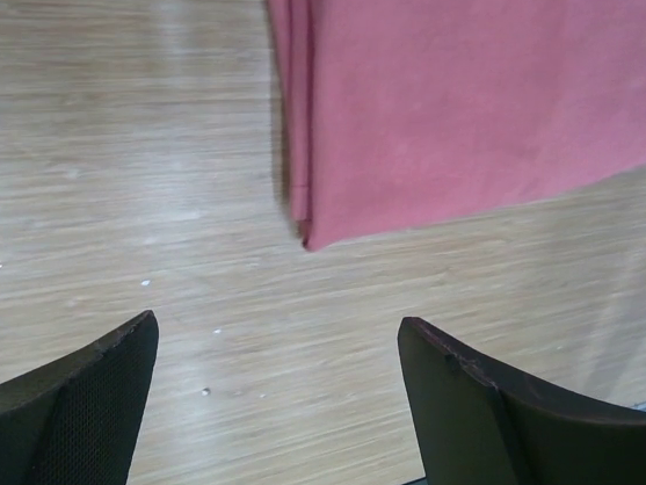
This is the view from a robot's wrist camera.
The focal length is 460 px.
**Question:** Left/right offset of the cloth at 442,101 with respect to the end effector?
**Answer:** 84 millimetres right

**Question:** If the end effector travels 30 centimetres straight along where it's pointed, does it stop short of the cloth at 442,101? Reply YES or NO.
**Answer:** NO

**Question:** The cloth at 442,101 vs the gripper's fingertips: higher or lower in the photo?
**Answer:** higher

